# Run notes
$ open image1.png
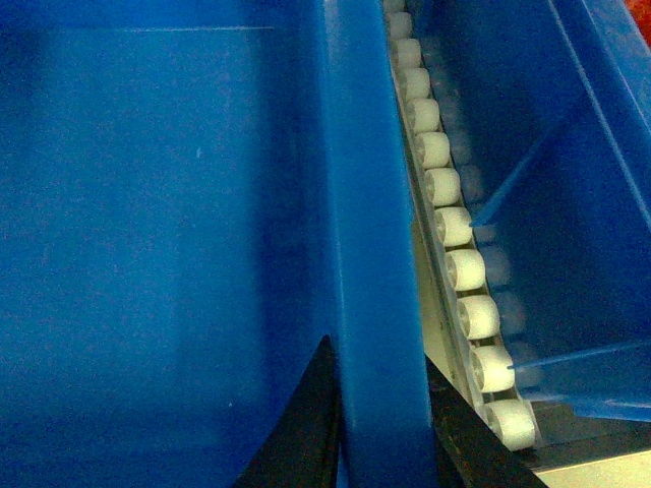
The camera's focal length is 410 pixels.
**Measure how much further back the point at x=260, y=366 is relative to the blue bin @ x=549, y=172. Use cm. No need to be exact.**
approximately 3 cm

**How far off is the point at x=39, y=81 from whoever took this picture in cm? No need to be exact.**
approximately 26 cm

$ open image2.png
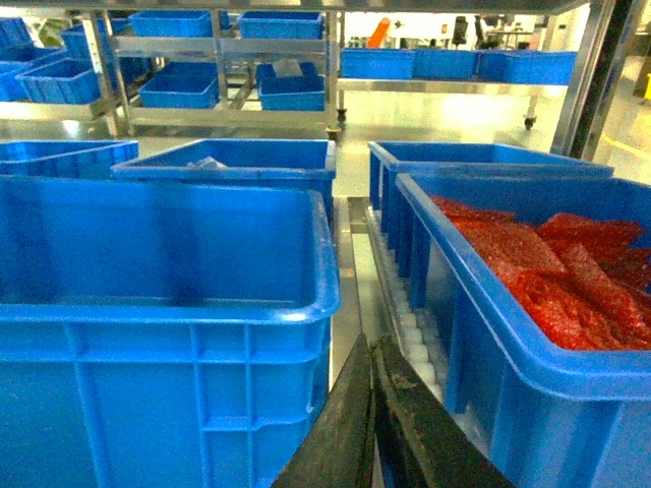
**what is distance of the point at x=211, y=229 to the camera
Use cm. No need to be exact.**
approximately 52 cm

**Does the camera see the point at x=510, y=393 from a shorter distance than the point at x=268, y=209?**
yes

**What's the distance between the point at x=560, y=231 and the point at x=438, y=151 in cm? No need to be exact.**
approximately 60 cm

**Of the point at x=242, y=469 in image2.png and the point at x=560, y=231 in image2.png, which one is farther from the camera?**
the point at x=560, y=231 in image2.png

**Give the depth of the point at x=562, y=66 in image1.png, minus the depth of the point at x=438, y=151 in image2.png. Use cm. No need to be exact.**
-96 cm

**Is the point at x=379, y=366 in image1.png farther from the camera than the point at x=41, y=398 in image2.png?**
no

